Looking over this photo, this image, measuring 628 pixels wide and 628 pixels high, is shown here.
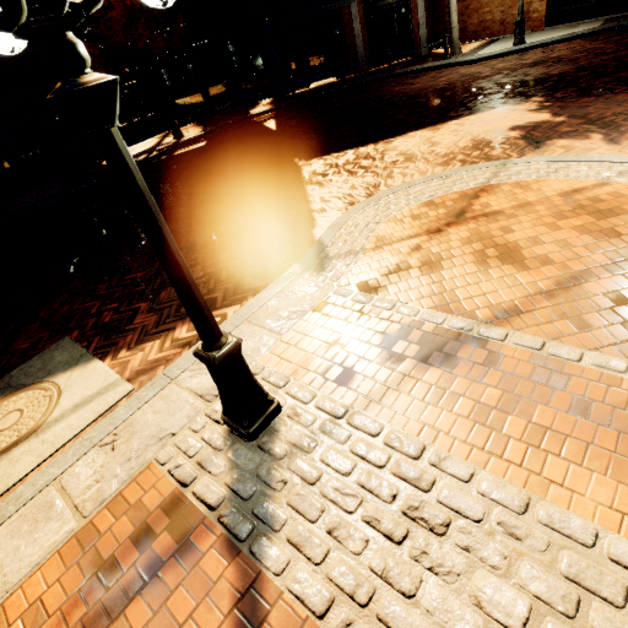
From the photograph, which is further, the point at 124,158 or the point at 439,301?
the point at 439,301

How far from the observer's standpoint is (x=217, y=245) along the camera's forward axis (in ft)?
22.3

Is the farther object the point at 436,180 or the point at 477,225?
the point at 436,180

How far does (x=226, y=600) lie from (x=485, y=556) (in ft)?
5.01

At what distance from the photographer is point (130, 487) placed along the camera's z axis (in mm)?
3207

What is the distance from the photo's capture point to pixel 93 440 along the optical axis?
3657mm

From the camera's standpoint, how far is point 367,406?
3.26 m

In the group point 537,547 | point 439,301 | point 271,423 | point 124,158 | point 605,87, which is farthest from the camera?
point 605,87

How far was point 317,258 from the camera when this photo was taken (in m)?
5.33

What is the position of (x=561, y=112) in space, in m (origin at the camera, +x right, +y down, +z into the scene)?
(5.12, -4.19, 7.94)

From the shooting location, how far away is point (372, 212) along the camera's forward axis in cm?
626

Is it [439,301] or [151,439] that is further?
[439,301]

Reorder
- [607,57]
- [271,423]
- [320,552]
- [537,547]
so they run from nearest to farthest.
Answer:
[537,547], [320,552], [271,423], [607,57]

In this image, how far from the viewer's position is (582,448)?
2586mm

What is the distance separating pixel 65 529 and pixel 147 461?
688mm

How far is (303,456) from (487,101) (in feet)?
34.8

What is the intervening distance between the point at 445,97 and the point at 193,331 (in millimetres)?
10672

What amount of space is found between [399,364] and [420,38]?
66.4ft

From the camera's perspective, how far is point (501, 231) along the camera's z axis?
4.78 metres

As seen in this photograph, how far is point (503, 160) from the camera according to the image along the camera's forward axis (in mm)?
6608

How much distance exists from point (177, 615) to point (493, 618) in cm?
178

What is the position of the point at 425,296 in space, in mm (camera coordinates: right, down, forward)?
(1179, -196, 4168)

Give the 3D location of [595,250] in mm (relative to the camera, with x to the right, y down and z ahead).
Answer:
(2931, -664, 4056)
